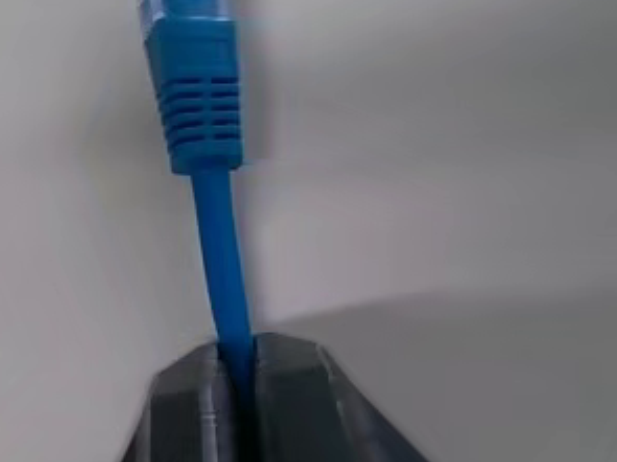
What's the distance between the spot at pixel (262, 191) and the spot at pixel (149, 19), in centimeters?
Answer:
2.6 centimeters.
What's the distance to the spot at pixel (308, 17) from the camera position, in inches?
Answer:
4.6 inches.
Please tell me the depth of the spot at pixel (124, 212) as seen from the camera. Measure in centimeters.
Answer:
10.9 centimeters.
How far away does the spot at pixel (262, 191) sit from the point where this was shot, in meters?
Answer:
0.111 meters.
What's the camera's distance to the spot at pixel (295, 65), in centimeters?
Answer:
11.6 centimeters.
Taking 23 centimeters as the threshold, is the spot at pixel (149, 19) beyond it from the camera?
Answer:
No.
